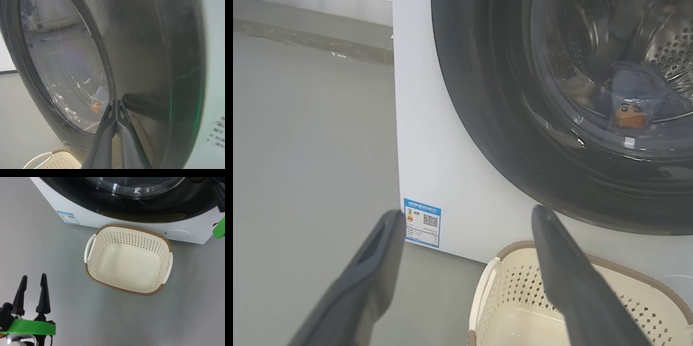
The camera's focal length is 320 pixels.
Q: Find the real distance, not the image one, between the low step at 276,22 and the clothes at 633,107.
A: approximately 116.5 cm
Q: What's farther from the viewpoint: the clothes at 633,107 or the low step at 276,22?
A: the low step
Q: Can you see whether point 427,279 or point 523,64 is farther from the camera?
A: point 427,279
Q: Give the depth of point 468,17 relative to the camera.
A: approximately 29.5 cm
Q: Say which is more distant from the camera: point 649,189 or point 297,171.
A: point 297,171
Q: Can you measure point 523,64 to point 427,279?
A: approximately 41.0 cm
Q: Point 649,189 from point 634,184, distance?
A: approximately 1.6 cm
